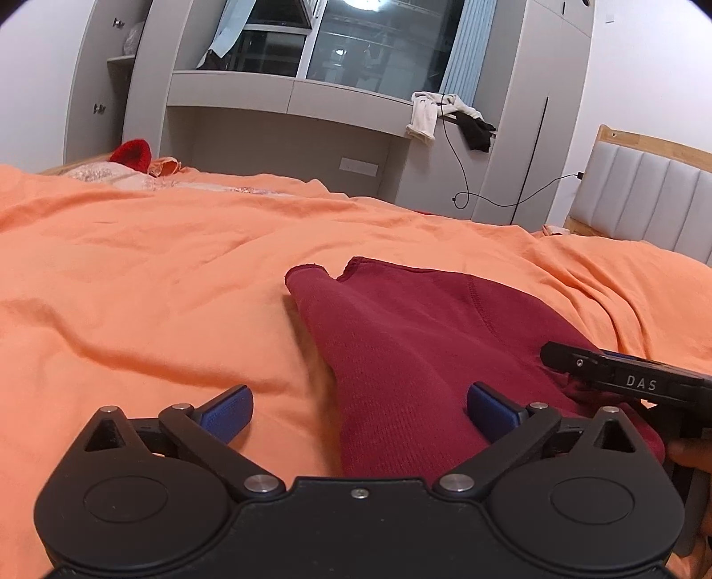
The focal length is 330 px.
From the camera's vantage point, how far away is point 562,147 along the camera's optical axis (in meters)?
1.61

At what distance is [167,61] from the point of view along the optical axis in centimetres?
114.2

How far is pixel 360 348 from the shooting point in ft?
0.49

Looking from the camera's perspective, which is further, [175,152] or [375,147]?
[375,147]

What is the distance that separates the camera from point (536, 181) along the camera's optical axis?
5.587 feet

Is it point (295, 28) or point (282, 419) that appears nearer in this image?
point (282, 419)

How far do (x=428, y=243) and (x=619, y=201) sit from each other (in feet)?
3.81

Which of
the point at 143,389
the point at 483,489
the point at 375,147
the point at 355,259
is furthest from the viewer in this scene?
the point at 375,147

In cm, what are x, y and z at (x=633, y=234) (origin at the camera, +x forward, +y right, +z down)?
(96.6, 104.8, -29.7)

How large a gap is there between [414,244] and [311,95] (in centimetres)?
139.2

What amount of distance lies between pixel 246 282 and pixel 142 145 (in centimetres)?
106.1

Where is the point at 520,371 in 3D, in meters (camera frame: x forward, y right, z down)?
(0.202, 0.103, 0.040)

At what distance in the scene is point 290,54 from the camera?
1.80 metres

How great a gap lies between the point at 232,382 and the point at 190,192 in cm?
40.7

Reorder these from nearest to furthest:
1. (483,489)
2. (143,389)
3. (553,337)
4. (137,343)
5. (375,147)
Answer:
(483,489)
(143,389)
(137,343)
(553,337)
(375,147)

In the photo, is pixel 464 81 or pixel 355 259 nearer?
pixel 355 259

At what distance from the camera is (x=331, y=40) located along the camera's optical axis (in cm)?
184.0

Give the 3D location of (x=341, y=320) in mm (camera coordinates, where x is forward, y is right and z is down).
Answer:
(171, -12, 5)

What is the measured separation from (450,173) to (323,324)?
67.52 inches

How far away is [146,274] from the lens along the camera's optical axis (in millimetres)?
250

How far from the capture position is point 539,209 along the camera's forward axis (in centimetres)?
178.2

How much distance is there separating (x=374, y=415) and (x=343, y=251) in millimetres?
279

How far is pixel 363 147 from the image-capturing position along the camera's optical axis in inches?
78.89
